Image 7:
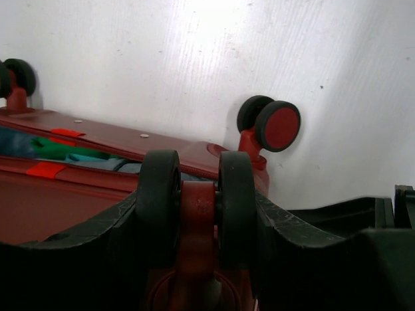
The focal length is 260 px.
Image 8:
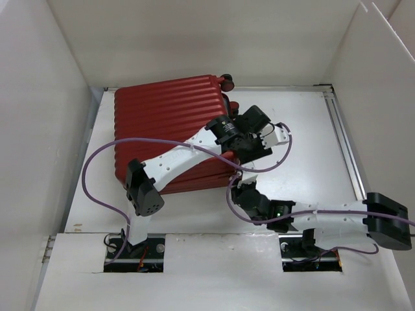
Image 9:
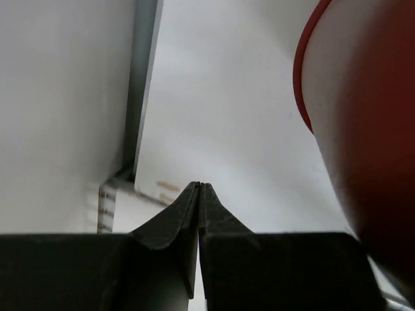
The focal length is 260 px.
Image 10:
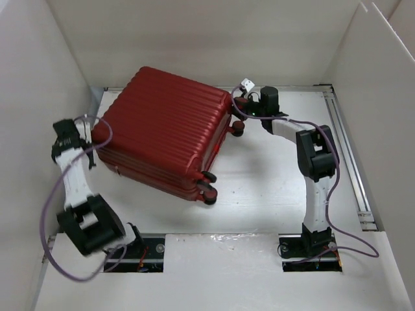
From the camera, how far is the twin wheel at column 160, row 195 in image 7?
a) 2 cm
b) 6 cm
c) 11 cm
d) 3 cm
c
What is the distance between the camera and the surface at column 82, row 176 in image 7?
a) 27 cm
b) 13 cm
a
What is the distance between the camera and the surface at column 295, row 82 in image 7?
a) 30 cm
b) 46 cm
a
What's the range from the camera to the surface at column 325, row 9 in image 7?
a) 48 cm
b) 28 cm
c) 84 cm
b
